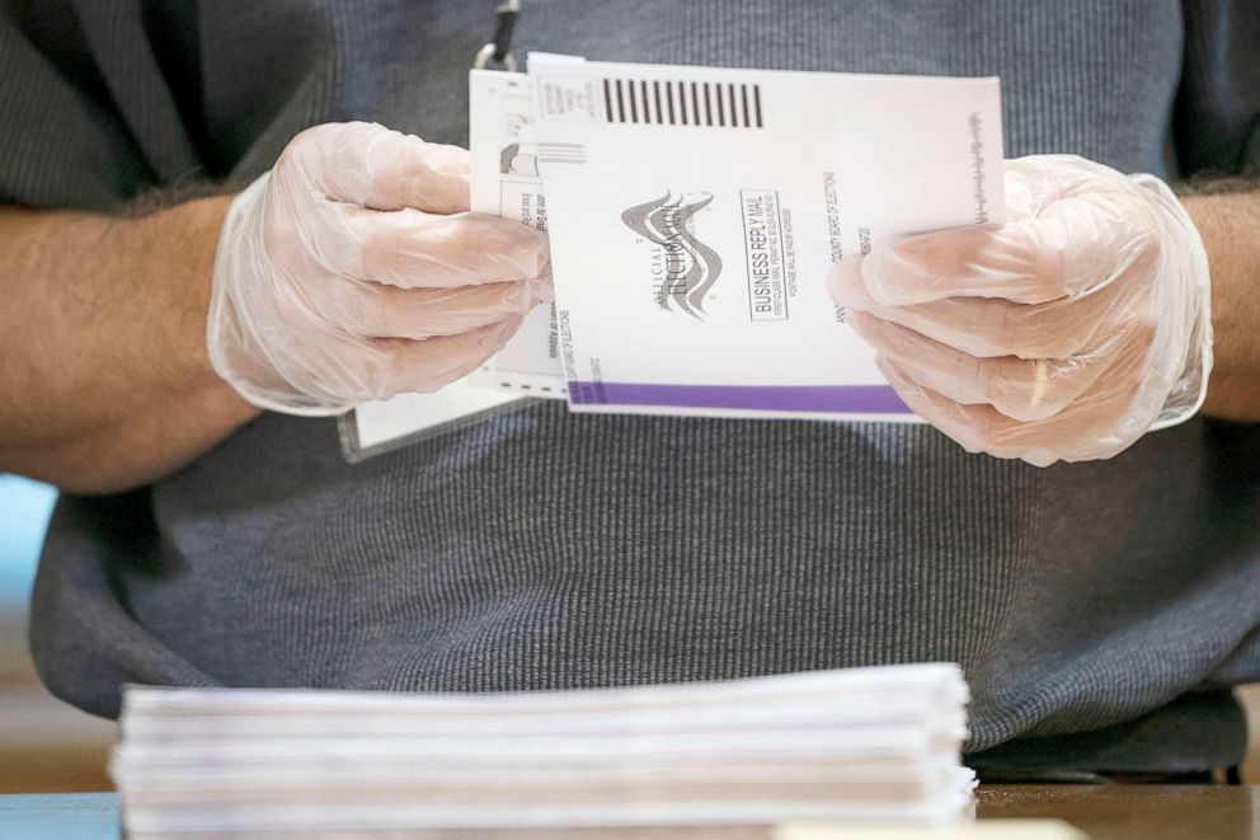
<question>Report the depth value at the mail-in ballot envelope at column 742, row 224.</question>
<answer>around 688 millimeters</answer>
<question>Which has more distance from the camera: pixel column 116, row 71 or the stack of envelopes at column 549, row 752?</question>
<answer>pixel column 116, row 71</answer>
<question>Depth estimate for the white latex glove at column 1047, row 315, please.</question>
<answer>around 718 millimeters</answer>
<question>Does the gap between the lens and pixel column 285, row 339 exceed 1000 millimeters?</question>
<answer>no</answer>
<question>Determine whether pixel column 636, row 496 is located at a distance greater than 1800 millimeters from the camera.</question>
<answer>no</answer>
